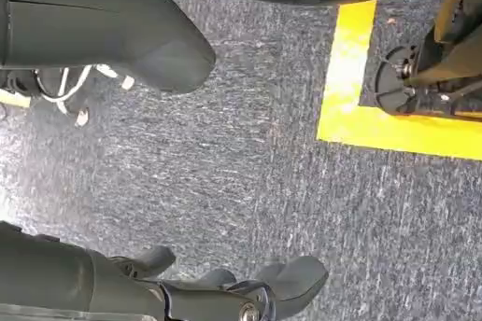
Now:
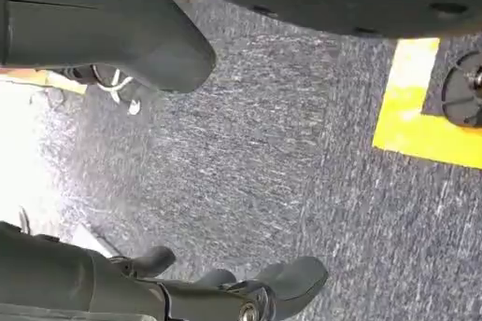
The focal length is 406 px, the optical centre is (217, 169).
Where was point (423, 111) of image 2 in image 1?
[360, 103]
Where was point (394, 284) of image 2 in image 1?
[346, 266]
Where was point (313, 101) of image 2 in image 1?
[259, 100]
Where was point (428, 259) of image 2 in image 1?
[374, 239]
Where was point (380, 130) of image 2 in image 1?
[323, 123]
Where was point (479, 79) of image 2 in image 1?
[405, 70]
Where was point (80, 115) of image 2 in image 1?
[25, 129]
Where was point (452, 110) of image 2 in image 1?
[385, 100]
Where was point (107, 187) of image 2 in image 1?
[58, 200]
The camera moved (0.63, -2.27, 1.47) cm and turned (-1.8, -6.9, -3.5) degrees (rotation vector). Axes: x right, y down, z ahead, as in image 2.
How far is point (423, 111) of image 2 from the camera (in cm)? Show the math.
Same point in image 1: (360, 103)
Lens distortion: small
Corrected for the turn = (360, 103) rotated by (1.8, 6.9, 3.5) degrees = (423, 97)
Disparity in y = 97 − 111 = -14 px
Pixels from centre = 97 − 169 = -72 px
Depth = (focal length × move down − pixels from centre × move ahead) / disparity = (406 × (-2.27) − (-72) × 1.47) / (-14) = (-921.62 − (-105.84)) / (-14) = -815.78 / (-14) = 58.3 cm
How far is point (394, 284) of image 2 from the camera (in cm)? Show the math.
Same point in image 1: (346, 266)
Lens distortion: small
Corrected for the turn = (346, 266) rotated by (1.8, 6.9, 3.5) degrees = (395, 266)
Disparity in y = 266 − 284 = -18 px
Pixels from centre = 266 − 169 = 97 px
Depth = (focal length × move down − pixels from centre × move ahead) / disparity = (406 × (-2.27) − 97 × 1.47) / (-18) = (-921.62 − 142.59) / (-18) = -1064.21 / (-18) = 59.1 cm
